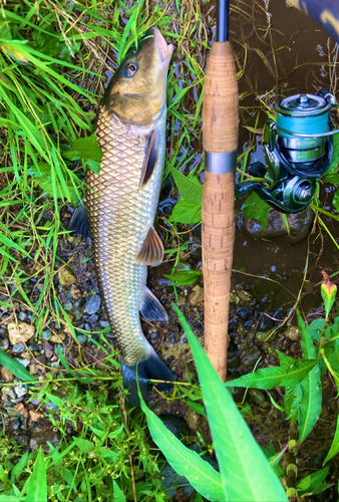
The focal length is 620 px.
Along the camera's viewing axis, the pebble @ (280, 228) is 58.2 cm out.
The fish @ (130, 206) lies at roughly 54.3 cm from the camera.
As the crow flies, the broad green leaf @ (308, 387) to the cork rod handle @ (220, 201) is 16.1 cm.
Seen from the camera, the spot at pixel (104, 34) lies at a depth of 54.2 cm.
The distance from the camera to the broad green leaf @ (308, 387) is 48.0 cm.
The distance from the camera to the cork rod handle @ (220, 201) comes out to 45.9 cm.
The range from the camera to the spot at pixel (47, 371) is 62.2 cm.
